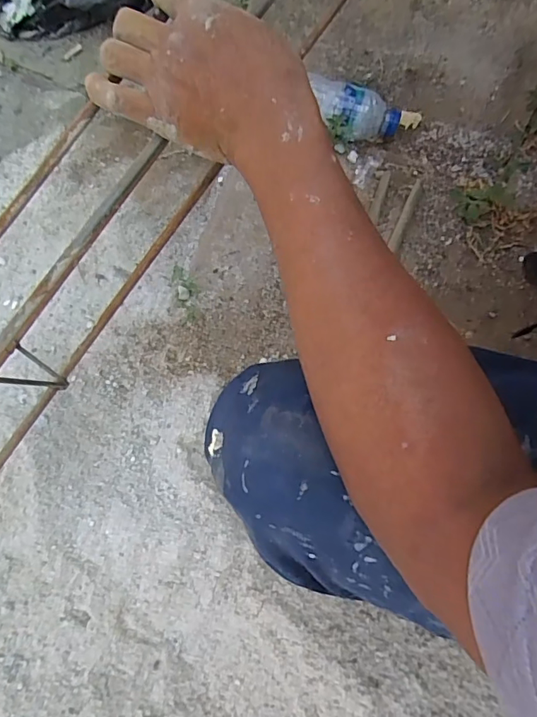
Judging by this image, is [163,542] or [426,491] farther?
[163,542]

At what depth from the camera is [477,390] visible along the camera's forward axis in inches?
8.96

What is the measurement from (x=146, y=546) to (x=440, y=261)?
1.554 ft

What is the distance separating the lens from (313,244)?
0.240m

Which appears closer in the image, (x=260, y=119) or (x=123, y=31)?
(x=260, y=119)

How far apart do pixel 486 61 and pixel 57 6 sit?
0.564 m

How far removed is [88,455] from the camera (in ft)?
1.804

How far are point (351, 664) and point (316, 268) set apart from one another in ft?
1.238

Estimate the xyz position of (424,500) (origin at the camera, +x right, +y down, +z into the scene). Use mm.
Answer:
(63, 57, 202)

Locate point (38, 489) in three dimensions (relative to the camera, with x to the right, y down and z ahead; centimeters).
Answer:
(-24.6, 13.9, 51.0)

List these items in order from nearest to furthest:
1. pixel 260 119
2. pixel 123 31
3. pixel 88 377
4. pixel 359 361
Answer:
pixel 359 361 → pixel 260 119 → pixel 123 31 → pixel 88 377

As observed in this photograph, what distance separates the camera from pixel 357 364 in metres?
0.226

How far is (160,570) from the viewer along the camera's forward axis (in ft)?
1.640

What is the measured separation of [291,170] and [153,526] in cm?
40.1

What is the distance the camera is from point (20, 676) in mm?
508

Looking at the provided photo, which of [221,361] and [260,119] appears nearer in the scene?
[260,119]

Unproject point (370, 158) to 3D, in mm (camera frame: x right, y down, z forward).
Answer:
(133, -263, 624)

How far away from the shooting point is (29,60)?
2.076 ft

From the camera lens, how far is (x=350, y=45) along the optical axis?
1.993 feet

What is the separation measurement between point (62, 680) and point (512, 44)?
0.880 metres

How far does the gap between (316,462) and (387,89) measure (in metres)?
0.556

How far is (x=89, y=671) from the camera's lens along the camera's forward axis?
1.649 ft

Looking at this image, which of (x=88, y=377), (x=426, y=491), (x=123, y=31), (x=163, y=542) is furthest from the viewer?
(x=88, y=377)
